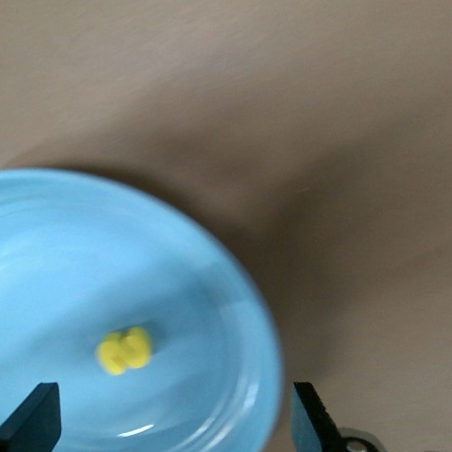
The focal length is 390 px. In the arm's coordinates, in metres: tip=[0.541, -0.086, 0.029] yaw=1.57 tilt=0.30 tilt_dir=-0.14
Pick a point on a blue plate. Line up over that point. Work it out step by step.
Blue plate: pixel (8, 271)
Spot straight below the gripper: (182, 347)
Error right in the picture ≈ -0.080 m
Error up in the picture ≈ 0.040 m
Picture right, in the arm's axes = (cos(yaw), sin(yaw)) = (cos(1.57), sin(1.57)) = (0.001, 1.000)
Picture up, in the arm's axes = (-sin(yaw), cos(yaw)) = (-1.000, 0.001)
Move = error right × picture right + error up × picture up = -0.080 × (0.001, 1.000) + 0.040 × (-1.000, 0.001) = (-0.040, -0.080) m
New position = tip + move = (0.541, -0.086) + (-0.040, -0.080) = (0.501, -0.166) m
Distance to move = √((-0.040)² + (-0.080)²) = 0.089 m
Lined up before the move (within 0.02 m)? 0.089 ≥ 0.02, so no
